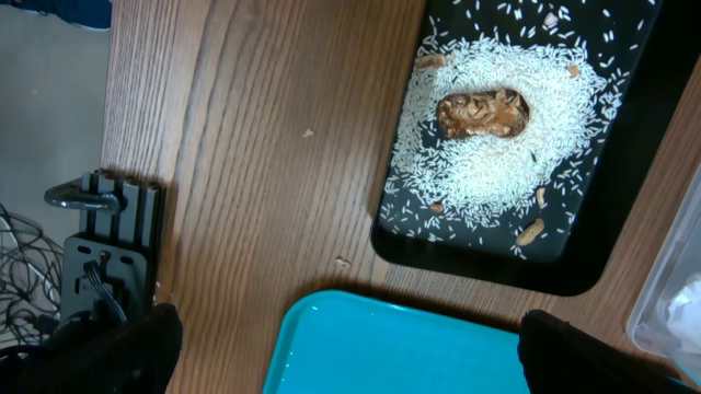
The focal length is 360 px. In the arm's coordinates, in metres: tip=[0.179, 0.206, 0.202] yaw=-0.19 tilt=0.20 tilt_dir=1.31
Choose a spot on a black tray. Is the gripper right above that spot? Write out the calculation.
Black tray: at (563, 271)
Where the gripper would land: (347, 174)
Gap right in the image ≈ 0.187 m
Gap up in the image ≈ -0.083 m
Image right, in the arm's axes = (cos(yaw), sin(yaw)) = (cos(-0.19), sin(-0.19)) = (0.982, -0.189)
Image up, in the arm's axes = (-sin(yaw), cos(yaw)) = (0.189, 0.982)
Move = gap right * image right + gap up * image up = 0.187 * (0.982, -0.189) + (-0.083) * (0.189, 0.982) = (0.168, -0.117) m
Target = tip + move = (0.179, 0.206) + (0.168, -0.117) = (0.347, 0.089) m
Length of the move = sqrt(0.168^2 + (-0.117)^2) = 0.205 m
Lined up (within 0.02 m)? 0.205 >= 0.02, so no
